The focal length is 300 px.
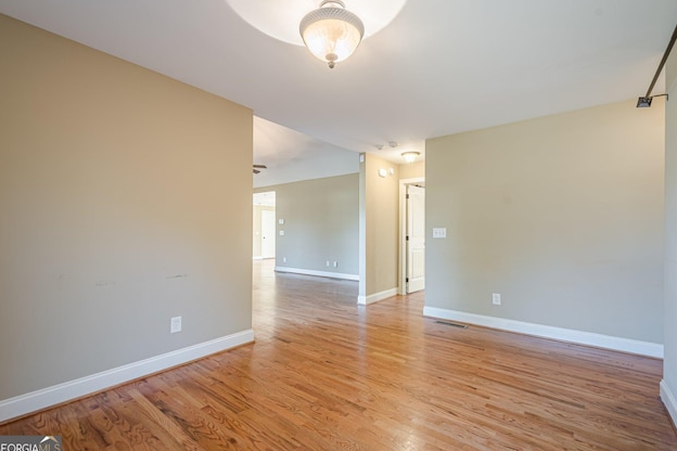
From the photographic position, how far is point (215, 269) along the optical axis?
2.88 metres

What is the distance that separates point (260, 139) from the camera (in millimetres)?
4812

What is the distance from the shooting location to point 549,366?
2605 millimetres

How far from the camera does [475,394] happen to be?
7.11ft

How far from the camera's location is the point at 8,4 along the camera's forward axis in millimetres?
1747

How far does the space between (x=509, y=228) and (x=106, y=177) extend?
3.97 m

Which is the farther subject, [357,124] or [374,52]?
[357,124]

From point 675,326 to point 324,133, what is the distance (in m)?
3.56

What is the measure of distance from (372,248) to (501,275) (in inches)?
79.2

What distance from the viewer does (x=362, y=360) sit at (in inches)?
108

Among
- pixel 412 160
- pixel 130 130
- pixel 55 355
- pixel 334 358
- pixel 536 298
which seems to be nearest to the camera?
pixel 55 355

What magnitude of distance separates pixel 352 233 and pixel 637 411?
572 centimetres

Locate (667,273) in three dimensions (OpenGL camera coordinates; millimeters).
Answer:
(2185, -320, -1997)

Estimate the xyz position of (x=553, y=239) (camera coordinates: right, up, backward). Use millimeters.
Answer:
(2342, -147, -3278)

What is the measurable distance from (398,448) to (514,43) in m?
2.62

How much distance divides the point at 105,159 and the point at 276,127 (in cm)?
233

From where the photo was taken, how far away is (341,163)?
6343 millimetres

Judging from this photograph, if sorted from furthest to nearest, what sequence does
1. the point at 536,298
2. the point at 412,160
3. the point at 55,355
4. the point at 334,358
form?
the point at 412,160
the point at 536,298
the point at 334,358
the point at 55,355

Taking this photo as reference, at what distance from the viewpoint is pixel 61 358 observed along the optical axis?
6.60 feet

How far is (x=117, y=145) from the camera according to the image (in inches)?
89.5

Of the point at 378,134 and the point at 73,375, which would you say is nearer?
the point at 73,375

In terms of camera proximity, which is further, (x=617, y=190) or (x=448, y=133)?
(x=448, y=133)

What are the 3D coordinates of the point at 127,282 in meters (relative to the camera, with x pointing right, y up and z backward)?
(-1.61, -0.44, -2.31)
